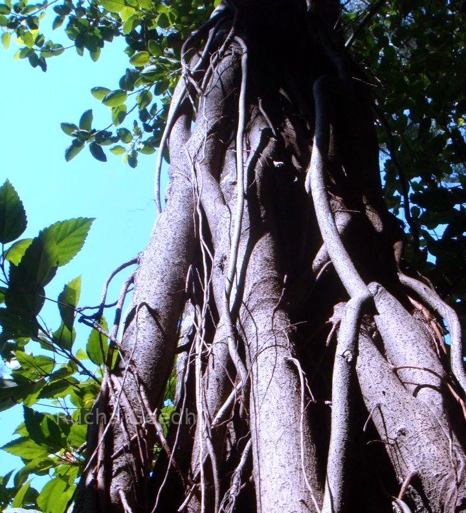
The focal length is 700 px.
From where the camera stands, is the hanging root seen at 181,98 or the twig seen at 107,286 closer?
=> The twig
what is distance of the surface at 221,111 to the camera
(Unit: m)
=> 2.76 m
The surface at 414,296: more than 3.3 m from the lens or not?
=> Nope
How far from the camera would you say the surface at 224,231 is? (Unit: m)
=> 2.33 m
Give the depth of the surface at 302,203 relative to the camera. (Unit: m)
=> 2.61 m
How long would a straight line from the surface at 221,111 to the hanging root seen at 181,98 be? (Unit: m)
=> 0.32 m
